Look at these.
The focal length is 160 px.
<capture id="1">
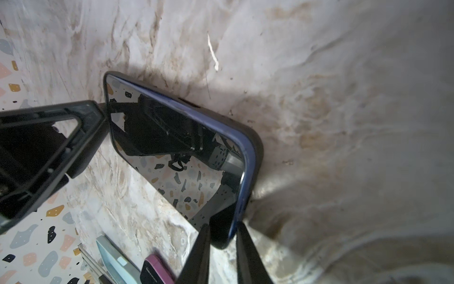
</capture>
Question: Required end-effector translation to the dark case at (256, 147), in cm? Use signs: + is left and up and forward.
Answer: (-1.7, 5.0, 0.7)

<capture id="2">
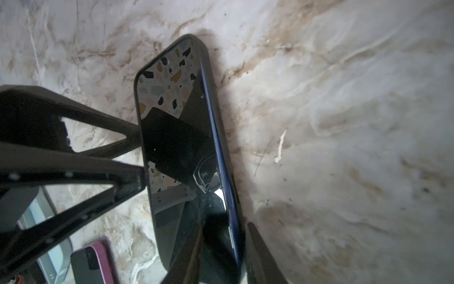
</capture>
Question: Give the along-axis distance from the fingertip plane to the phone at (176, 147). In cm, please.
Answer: 3.5

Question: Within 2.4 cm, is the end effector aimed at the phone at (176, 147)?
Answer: No.

